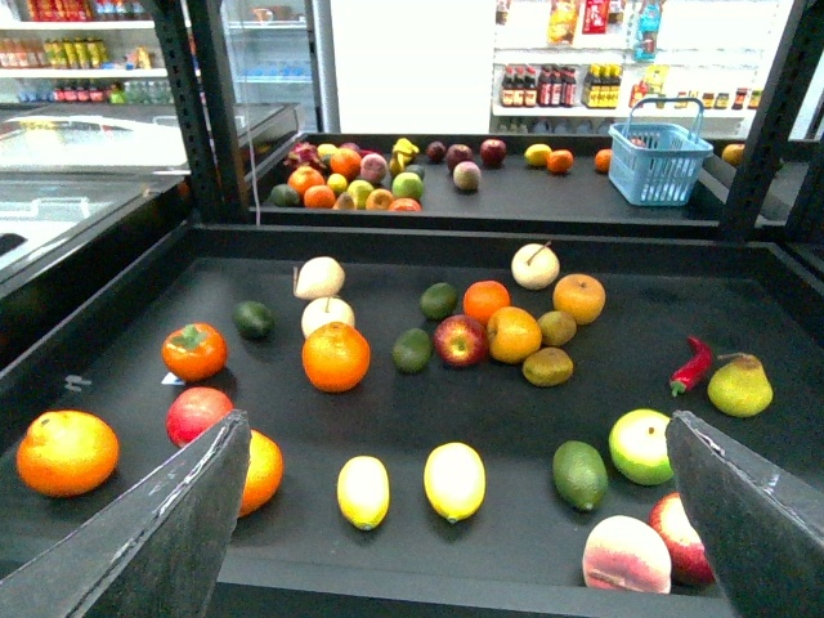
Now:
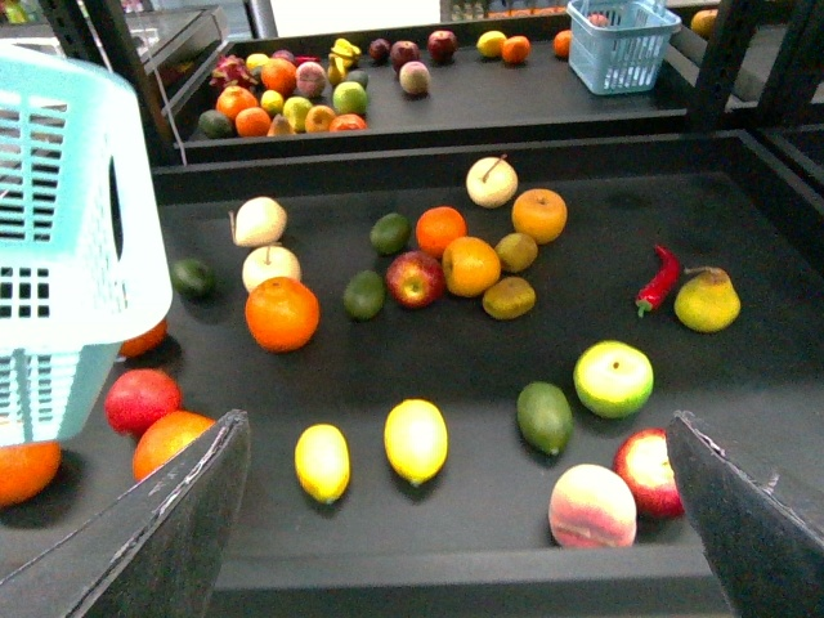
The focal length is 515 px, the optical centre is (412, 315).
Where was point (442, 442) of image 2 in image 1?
[480, 484]
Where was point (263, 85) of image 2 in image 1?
[330, 169]
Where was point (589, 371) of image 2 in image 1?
[624, 434]
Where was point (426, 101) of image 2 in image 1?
[477, 194]
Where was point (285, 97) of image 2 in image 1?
[349, 180]
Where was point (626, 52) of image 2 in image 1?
[662, 170]
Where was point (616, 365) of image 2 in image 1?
[651, 429]
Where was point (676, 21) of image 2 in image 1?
[709, 148]
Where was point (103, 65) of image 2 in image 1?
[208, 134]
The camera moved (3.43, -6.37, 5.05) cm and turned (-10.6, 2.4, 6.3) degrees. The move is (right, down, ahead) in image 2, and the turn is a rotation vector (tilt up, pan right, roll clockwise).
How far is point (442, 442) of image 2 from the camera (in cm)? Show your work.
Match in image 1: (480, 484)
Lens distortion: small
Corrected for the turn = (480, 484) rotated by (10.6, -2.4, -6.3) degrees = (468, 376)
Parallax in y = 376 - 442 = -66 px
Pixels from centre = 376 - 315 = 61 px
Depth = (focal length * move down - pixels from centre * move ahead) / parallax = (515 * (-6.37) - 61 * 5.05) / (-66) = (-3280.55 - 308.05) / (-66) = -3588.6 / (-66) = 54.4 cm
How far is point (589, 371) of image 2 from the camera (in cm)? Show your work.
Match in image 1: (624, 434)
Lens distortion: small
Corrected for the turn = (624, 434) rotated by (10.6, -2.4, -6.3) degrees = (601, 314)
Parallax in y = 314 - 371 = -57 px
Pixels from centre = 314 - 315 = -1 px
Depth = (focal length * move down - pixels from centre * move ahead) / parallax = (515 * (-6.37) - (-1) * 5.05) / (-57) = (-3280.55 - (-5.05)) / (-57) = -3275.5 / (-57) = 57.5 cm
